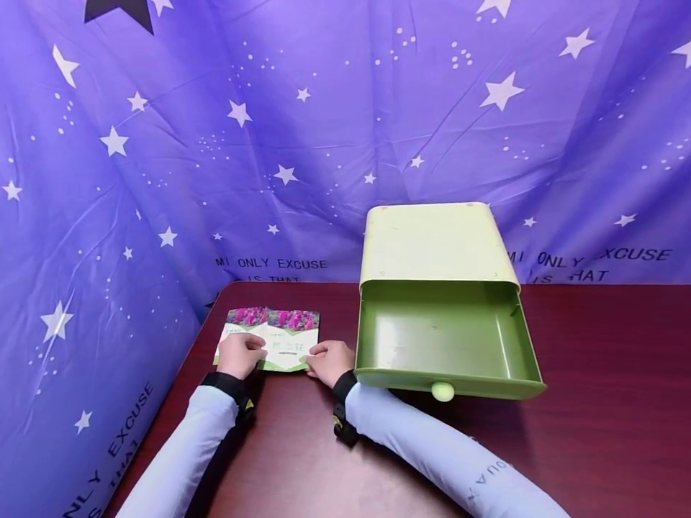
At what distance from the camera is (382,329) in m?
0.476

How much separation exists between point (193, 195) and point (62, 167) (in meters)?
0.302

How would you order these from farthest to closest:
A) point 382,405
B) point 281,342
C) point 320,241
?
point 320,241
point 281,342
point 382,405

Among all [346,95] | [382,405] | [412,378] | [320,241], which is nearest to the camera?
[412,378]

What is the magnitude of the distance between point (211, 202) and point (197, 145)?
0.130 m

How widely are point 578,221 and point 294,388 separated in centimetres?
57.7

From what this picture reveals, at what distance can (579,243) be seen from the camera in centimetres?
64.9

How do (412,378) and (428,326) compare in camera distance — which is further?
(428,326)

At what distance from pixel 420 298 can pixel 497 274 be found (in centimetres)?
11.0

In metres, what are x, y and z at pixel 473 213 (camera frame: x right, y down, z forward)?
(0.197, -0.078, 0.555)

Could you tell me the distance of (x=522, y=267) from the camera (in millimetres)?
715

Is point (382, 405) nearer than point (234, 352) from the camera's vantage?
Yes

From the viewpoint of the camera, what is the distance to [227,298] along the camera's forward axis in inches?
30.44

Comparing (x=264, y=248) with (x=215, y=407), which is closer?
(x=215, y=407)

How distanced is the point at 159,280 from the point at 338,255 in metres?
0.352

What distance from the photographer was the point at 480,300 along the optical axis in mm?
511

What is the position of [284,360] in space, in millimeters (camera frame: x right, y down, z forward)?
(-110, 202, 601)

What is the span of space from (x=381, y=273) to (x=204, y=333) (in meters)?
0.426

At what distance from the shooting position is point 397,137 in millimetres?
541

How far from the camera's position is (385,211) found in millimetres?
578

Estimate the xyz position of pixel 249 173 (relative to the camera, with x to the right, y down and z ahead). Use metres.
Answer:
(-0.182, -0.181, 0.625)

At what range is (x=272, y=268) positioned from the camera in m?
0.780

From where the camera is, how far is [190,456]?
0.405 meters
